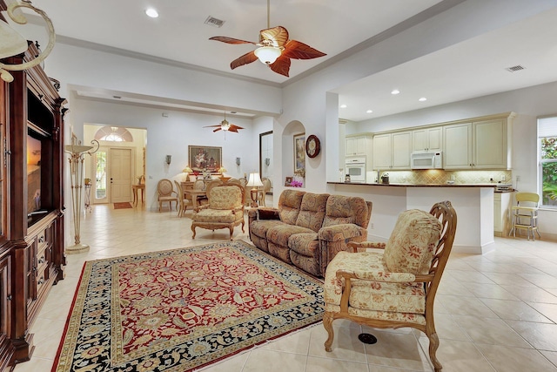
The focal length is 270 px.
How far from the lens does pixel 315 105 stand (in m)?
5.65

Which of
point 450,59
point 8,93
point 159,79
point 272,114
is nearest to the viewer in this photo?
point 8,93

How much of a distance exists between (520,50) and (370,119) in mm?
4780

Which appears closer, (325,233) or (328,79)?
(325,233)

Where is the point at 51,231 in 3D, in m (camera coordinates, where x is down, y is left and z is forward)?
(0.49, 2.46, 2.96)

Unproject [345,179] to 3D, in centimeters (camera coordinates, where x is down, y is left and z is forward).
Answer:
(-17, -163, 660)

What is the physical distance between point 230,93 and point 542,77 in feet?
19.0

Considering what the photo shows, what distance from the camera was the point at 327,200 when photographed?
3746 millimetres

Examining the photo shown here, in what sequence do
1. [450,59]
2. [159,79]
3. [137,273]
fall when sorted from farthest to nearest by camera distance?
1. [159,79]
2. [450,59]
3. [137,273]

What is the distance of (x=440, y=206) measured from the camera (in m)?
1.96

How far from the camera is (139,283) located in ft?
9.77

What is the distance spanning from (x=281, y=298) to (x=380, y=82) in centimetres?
405

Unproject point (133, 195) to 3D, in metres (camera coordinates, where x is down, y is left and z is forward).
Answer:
(0.39, 5.90, 11.10)

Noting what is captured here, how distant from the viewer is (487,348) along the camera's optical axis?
1907 mm

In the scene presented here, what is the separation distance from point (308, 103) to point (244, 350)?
498 centimetres

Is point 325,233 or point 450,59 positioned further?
point 450,59

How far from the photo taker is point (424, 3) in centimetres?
343

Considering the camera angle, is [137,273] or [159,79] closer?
[137,273]

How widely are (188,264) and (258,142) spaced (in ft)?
23.3

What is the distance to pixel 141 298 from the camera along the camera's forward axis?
2.63 metres

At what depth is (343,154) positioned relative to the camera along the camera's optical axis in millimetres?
6789

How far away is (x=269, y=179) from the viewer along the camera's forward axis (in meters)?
9.66

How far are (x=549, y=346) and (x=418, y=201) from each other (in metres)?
2.53
